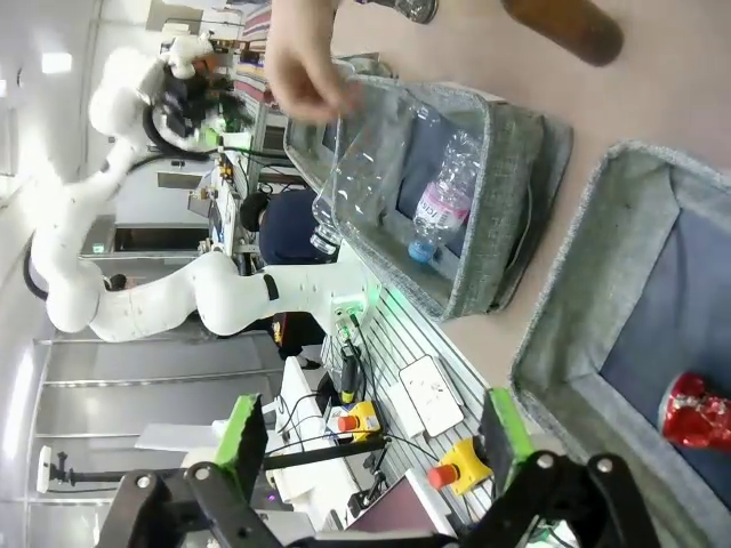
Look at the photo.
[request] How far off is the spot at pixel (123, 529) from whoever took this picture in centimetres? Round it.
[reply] 7cm
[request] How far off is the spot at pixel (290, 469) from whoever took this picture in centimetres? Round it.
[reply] 111cm
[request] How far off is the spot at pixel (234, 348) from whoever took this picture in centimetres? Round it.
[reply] 401cm
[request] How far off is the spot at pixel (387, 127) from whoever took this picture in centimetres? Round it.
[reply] 56cm
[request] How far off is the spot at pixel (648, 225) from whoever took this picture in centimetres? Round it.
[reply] 27cm
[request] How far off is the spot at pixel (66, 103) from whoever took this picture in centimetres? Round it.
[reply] 321cm
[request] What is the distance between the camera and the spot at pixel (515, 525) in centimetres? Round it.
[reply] 7cm
